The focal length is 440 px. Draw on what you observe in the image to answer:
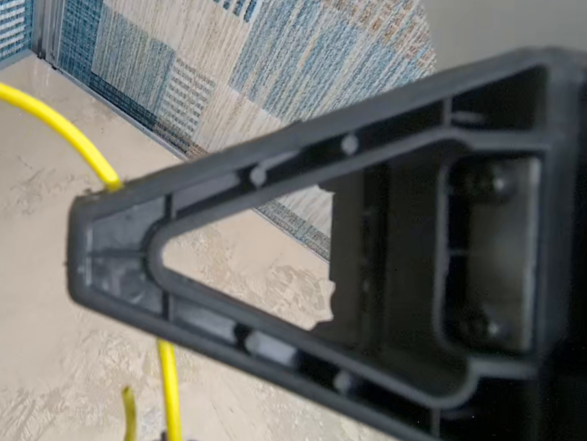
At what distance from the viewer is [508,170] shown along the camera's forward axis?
3.15 inches

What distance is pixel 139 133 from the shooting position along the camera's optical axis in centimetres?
59.6

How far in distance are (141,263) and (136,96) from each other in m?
0.652

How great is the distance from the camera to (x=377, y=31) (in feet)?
1.671

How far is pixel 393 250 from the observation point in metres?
0.091

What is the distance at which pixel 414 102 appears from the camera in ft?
0.246

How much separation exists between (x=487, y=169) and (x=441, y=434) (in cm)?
4.1

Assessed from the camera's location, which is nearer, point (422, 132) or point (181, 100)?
point (422, 132)

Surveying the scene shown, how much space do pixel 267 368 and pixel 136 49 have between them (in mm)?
633

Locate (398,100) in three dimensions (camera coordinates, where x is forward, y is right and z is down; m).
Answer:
(0.074, 0.015, -0.018)

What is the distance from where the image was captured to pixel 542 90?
0.078 metres

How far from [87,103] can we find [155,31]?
0.136 meters

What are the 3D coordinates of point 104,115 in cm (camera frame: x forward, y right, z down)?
(58.4, -27.2, -14.3)

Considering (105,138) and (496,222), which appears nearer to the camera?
(496,222)

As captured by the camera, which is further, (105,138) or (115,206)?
(105,138)

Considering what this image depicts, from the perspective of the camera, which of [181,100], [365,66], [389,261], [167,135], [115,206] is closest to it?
[115,206]

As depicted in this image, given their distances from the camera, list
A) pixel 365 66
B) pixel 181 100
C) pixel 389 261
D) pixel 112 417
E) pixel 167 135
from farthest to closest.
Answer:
pixel 167 135
pixel 181 100
pixel 365 66
pixel 112 417
pixel 389 261

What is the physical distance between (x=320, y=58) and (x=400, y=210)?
1.595 feet

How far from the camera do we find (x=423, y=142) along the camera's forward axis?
0.251ft

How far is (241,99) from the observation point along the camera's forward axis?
23.76 inches

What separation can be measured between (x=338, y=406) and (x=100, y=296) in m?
0.043

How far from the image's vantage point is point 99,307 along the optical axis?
63mm

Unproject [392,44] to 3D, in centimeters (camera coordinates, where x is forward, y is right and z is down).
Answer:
(51.4, 9.8, -17.8)
